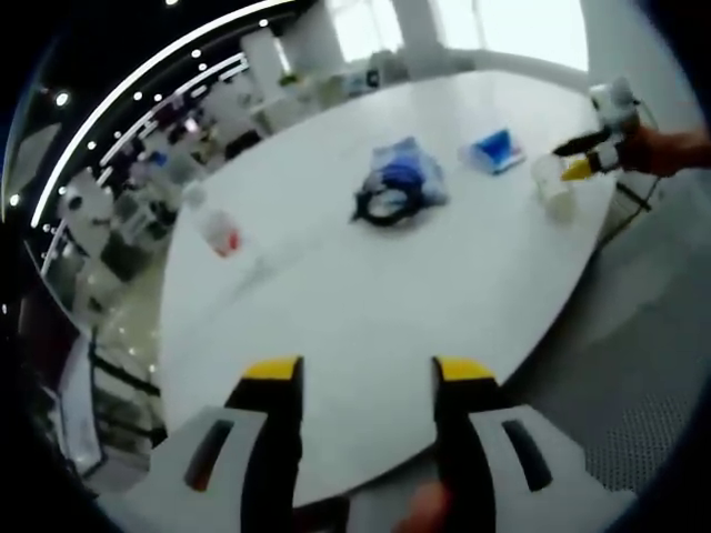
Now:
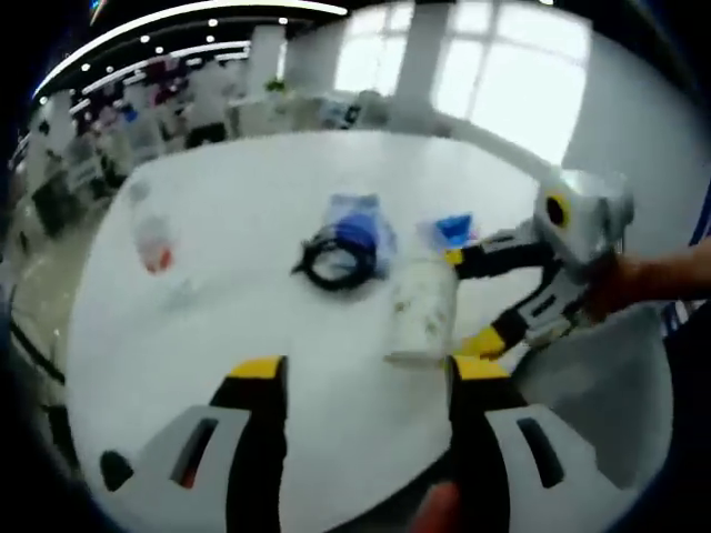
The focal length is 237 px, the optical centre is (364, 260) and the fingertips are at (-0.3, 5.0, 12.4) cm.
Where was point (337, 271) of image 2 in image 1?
[391, 208]
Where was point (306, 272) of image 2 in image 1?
[363, 217]
